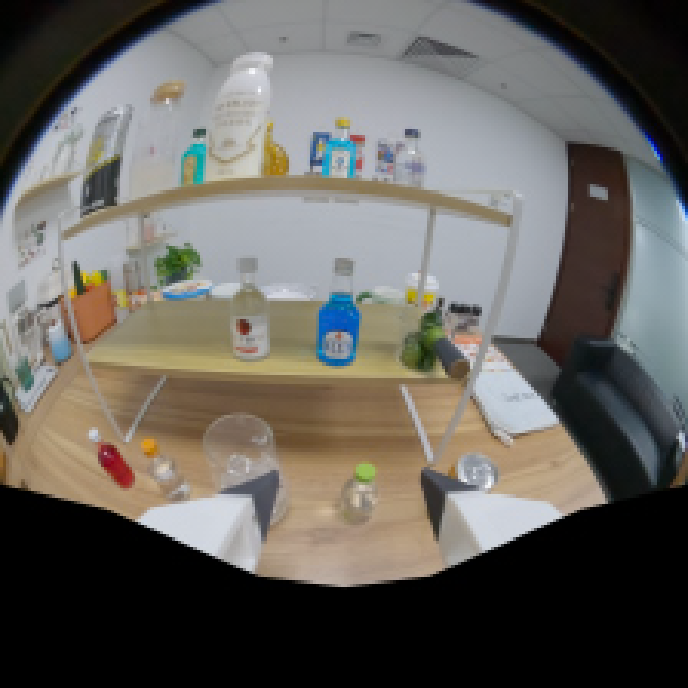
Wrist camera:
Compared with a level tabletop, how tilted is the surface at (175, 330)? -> Around 1 degree.
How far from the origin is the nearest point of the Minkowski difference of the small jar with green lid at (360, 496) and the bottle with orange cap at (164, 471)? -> Around 184 millimeters.
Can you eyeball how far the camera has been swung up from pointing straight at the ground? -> Around 60 degrees.
